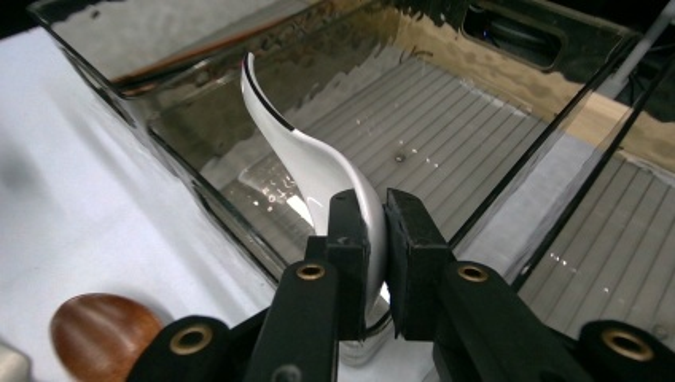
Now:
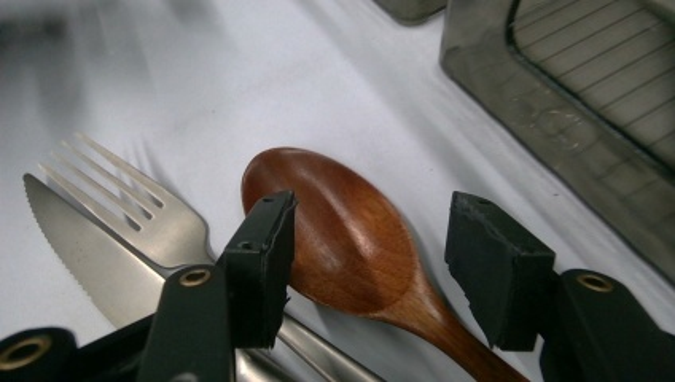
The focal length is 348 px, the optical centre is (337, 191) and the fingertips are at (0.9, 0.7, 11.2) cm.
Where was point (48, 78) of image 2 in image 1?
out of view
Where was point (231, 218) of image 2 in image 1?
[49, 351]
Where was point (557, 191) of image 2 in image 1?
[263, 281]
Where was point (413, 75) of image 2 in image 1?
[184, 216]
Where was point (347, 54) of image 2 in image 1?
[142, 206]
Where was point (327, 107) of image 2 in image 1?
[125, 250]
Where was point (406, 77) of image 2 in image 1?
[180, 218]
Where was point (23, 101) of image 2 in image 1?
out of view
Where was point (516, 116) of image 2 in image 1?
[246, 232]
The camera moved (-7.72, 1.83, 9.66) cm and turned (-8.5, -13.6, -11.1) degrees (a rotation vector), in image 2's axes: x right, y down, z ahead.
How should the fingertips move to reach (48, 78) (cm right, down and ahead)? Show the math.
Match in image 1: out of view, so can't triangulate
Depth by eye ~ 19.2 cm
Right of the camera ~ -16.1 cm
Down from the camera ~ -6.3 cm
From the fingertips = (right, down, depth) - fingertips = (-16.1, -6.3, 19.2) - (0.9, 0.7, 11.2) = (-17.0, -7.0, 8.0) cm
Would the fingertips close on that exact spot? no
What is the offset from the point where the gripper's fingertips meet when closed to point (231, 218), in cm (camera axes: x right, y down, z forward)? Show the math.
Match in image 1: (49, 351)
Lens distortion: small
With the camera's turn undone = (49, 351) rotated by (8.5, 13.6, 11.1) degrees = (160, 234)
Shift in x = 160 - 231 = -71 px
Pixels from centre = 160 - 337 = -177 px
Depth = (focal length * move right - pixels from centre * move ahead) / shift = (348 * (-7.72) - (-177) * 9.66) / (-71) = (-2686.56 - (-1709.82)) / (-71) = -976.74 / (-71) = 13.8 cm
Right of the camera = (x - centre x) * depth / focal length = (231 - 337) * 13.8 / 348 = -4.2 cm
Down from the camera = (y - centre y) * depth / focal length = (218 - 191) * 13.8 / 348 = 1.1 cm
From the fingertips = (right, down, depth) - fingertips = (-4.2, 1.1, 13.8) - (0.9, 0.7, 11.2) = (-5.1, 0.4, 2.6) cm
Would the fingertips close on that exact spot? no
